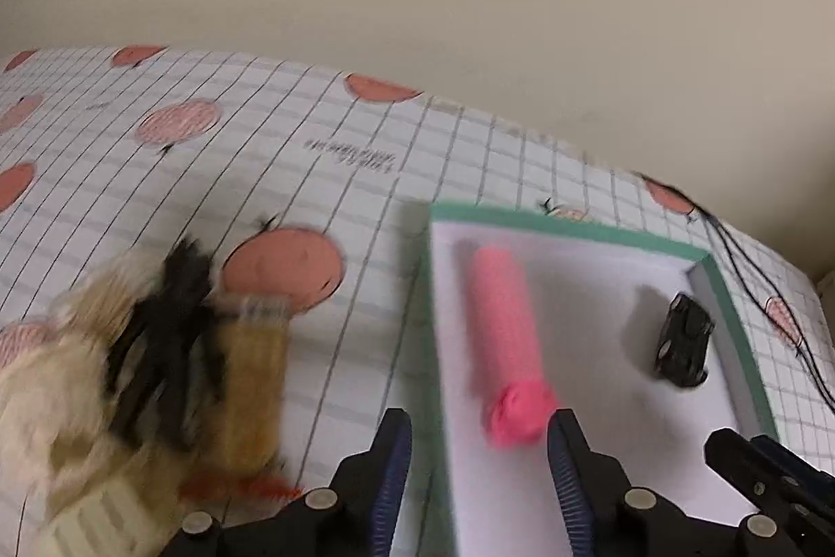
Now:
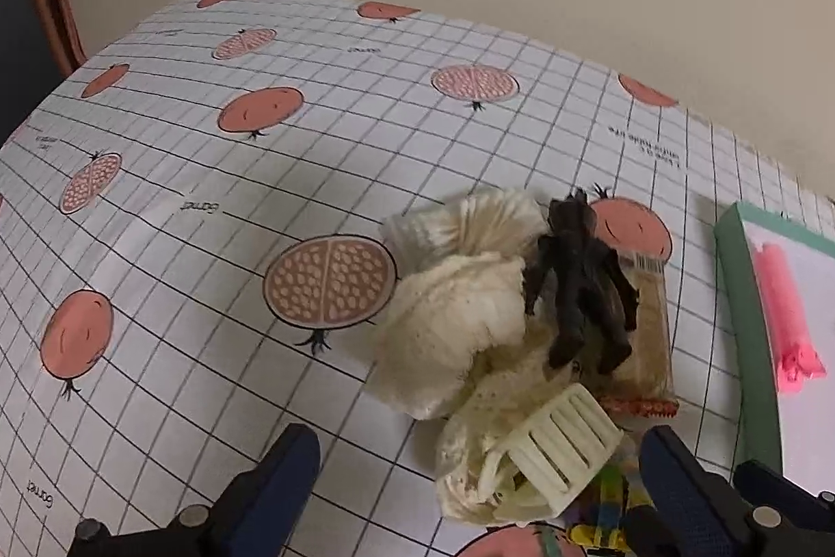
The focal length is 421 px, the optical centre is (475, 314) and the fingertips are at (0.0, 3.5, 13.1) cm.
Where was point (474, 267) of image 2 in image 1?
[45, 357]
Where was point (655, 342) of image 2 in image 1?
[256, 412]
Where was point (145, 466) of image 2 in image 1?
out of view
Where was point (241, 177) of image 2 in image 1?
out of view
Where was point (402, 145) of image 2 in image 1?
[86, 213]
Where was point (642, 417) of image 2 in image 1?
[256, 500]
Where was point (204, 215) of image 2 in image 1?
out of view
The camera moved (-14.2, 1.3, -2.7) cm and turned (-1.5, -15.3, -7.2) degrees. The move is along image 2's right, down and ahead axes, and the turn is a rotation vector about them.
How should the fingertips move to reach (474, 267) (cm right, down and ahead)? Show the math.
In image 1: (45, 357)
Lens distortion: too large to triangulate
Depth ~ 16.6 cm
Right of the camera = (x - centre x) * depth / focal length = (474 - 475) * 16.6 / 421 = 0.0 cm
Down from the camera = (y - centre y) * depth / focal length = (267 - 314) * 16.6 / 421 = -1.9 cm
Offset = (right, down, depth) - fingertips = (0.0, -1.9, 16.6) - (0.0, 3.5, 13.1) = (0.0, -5.4, 3.5) cm
Between the fingers? no
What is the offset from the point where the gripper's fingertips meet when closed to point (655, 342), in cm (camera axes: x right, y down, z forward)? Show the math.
In image 1: (256, 412)
Lens distortion: too large to triangulate
Depth ~ 19.8 cm
Right of the camera ~ 9.0 cm
Down from the camera ~ 1.4 cm
Offset = (right, down, depth) - fingertips = (9.0, 1.4, 19.8) - (0.0, 3.5, 13.1) = (9.0, -2.1, 6.7) cm
Between the fingers? no
